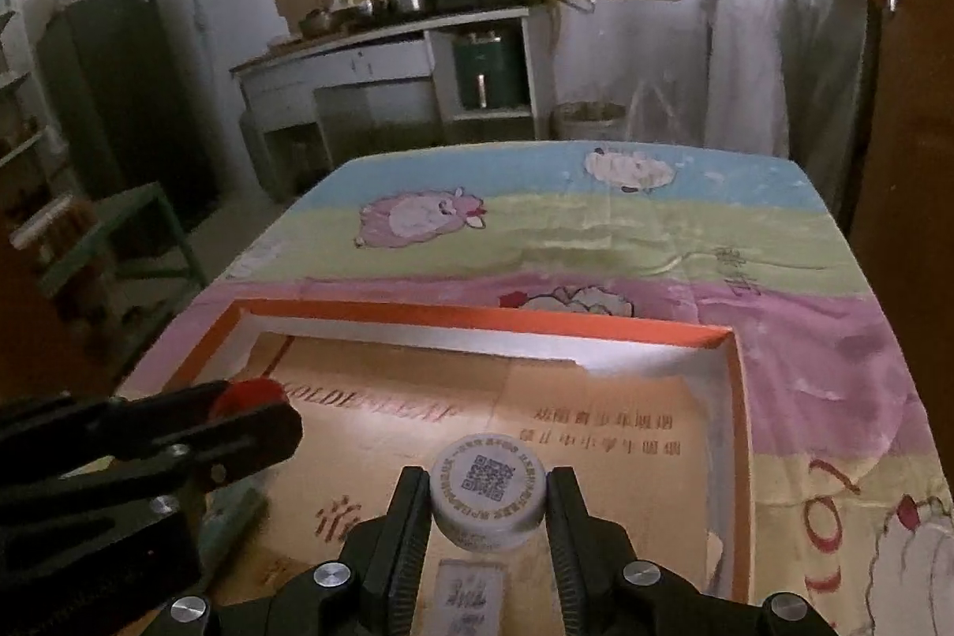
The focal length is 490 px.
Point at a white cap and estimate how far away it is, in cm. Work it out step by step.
Pixel: (484, 482)
Edge pixels: (488, 433), (488, 551)
Apparent size = 551 - 433 = 118 px
Physical size ≈ 3.0 cm
Depth = focal length * physical size / apparent size = 490 * 3.0 / 118 = 12.5 cm
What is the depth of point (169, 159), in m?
2.046
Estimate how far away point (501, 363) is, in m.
0.253
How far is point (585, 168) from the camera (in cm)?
43.2
